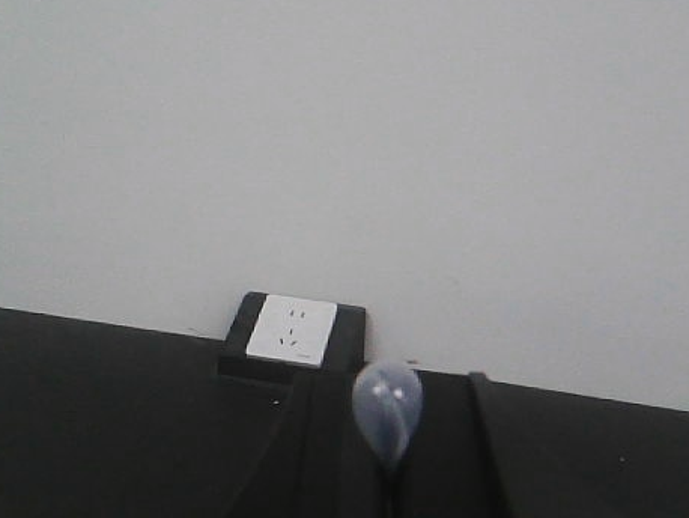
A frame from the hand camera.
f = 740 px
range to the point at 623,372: 0.824 meters.
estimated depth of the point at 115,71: 0.864 meters.
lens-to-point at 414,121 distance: 0.800 meters.
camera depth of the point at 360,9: 0.783 meters.
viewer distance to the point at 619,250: 0.787 meters.
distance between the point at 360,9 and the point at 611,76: 0.272 meters.
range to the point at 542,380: 0.848 meters.
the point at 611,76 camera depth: 0.743 meters.
